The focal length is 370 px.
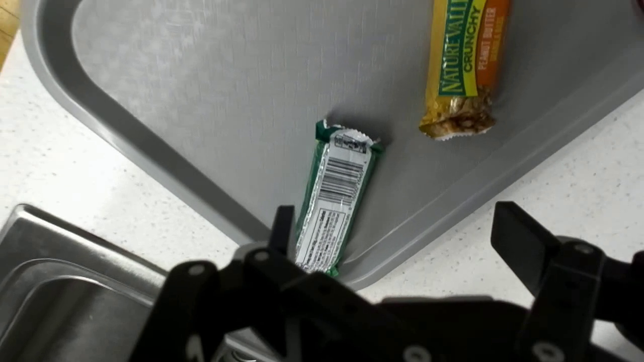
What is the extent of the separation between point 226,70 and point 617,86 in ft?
0.871

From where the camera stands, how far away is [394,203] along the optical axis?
0.295 m

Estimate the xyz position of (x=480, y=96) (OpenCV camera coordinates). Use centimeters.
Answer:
(9.8, -5.1, 23.3)

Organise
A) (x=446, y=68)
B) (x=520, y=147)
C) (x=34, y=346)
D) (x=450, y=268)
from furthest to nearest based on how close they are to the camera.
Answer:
(x=34, y=346)
(x=450, y=268)
(x=520, y=147)
(x=446, y=68)

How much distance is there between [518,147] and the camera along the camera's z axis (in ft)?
0.896

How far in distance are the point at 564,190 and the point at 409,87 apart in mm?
161

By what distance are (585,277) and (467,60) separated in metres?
0.164

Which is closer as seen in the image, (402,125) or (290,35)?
(290,35)

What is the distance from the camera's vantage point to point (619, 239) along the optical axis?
321 mm

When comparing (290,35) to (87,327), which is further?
(87,327)

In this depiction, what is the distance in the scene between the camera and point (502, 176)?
27.3 centimetres

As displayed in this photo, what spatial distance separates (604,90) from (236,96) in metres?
0.254

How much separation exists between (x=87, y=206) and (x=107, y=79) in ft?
0.351

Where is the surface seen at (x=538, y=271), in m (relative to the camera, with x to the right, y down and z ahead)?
(0.071, 0.032, 0.123)

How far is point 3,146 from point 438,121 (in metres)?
0.309

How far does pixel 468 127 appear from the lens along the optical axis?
0.806 ft

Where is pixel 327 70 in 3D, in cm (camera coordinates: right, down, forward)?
(0.2, -7.2, 24.8)

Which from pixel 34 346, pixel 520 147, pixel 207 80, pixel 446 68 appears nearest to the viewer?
pixel 446 68

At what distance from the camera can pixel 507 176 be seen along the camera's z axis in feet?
0.893

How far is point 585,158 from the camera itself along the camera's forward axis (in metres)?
0.287

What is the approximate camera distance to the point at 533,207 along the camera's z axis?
0.304 meters

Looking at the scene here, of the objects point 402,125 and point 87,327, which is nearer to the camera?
point 402,125

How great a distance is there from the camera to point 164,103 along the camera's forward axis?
253 mm
